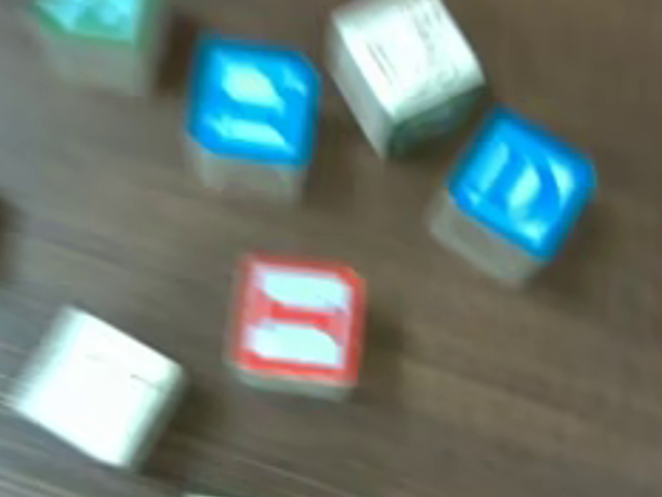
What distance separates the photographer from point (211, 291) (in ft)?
0.890

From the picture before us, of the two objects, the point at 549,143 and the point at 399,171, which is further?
the point at 399,171

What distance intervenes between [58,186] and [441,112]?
117 mm

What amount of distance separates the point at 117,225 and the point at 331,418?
85 millimetres

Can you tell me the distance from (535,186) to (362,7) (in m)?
0.090

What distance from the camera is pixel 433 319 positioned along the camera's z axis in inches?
10.80

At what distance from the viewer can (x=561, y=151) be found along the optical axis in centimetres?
25.8

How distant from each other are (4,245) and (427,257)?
12.7 cm

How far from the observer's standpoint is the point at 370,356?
27.0cm

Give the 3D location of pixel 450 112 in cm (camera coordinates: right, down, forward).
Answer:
(3.4, -4.0, 27.5)

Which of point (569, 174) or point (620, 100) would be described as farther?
point (620, 100)

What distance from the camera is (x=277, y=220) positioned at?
279mm

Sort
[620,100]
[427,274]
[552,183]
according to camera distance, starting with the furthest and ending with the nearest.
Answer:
1. [620,100]
2. [427,274]
3. [552,183]

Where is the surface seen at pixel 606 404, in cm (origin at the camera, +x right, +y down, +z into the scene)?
(7.7, 4.4, 27.2)

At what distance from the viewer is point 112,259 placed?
0.271 m

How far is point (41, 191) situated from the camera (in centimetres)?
27.5

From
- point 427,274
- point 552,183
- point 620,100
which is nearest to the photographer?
point 552,183

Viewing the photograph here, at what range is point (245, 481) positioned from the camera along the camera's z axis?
0.843 feet

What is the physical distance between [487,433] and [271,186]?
0.305 feet

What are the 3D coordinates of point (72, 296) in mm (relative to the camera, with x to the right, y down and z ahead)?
(-77, 14, 267)

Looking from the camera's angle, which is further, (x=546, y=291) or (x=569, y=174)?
(x=546, y=291)

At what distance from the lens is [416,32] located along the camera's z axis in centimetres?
26.6

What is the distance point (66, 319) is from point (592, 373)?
0.500 feet
